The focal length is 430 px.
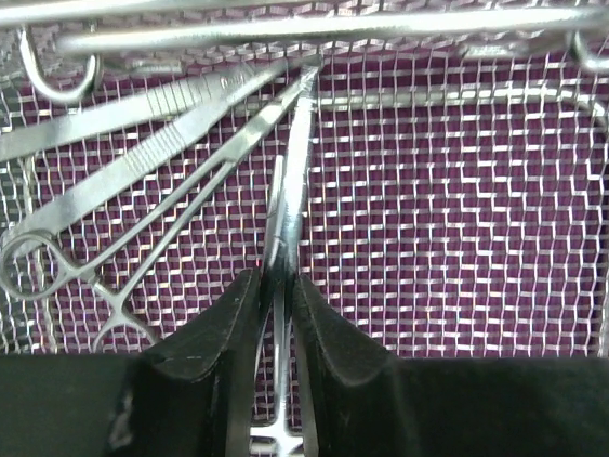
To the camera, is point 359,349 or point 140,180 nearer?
point 359,349

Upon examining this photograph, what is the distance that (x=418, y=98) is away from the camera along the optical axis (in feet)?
0.461

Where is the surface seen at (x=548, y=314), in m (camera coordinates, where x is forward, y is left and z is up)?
(0.155, -0.087, -0.031)

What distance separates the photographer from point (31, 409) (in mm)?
30

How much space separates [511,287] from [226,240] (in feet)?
0.336

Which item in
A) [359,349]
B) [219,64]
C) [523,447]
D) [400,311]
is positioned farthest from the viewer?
[400,311]

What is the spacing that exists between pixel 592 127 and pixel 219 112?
0.397ft

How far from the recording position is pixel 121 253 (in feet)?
0.509

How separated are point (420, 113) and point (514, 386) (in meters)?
0.122

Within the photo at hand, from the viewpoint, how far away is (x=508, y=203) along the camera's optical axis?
14.6 cm

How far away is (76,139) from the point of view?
0.145 meters

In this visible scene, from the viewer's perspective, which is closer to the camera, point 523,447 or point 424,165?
point 523,447

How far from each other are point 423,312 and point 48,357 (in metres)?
0.140

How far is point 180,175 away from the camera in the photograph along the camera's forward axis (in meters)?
0.148

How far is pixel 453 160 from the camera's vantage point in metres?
0.145

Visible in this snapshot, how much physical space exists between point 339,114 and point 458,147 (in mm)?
41

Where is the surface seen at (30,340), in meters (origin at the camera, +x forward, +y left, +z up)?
(0.165, 0.111, -0.046)

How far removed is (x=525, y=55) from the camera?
13.5 centimetres

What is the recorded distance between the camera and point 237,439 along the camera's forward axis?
0.075m

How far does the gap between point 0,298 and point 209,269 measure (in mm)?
87

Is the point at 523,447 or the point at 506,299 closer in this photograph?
the point at 523,447

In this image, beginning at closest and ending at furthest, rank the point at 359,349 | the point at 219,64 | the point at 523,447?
the point at 523,447
the point at 359,349
the point at 219,64

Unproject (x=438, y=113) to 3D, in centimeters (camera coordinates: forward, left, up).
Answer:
(14.2, -4.4, 3.8)
